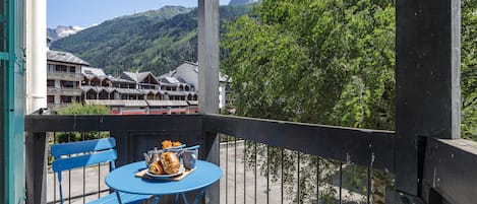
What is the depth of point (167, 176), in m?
1.618
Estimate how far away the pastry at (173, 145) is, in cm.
187.3
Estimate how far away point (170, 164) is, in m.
1.610
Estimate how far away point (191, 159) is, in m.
1.752
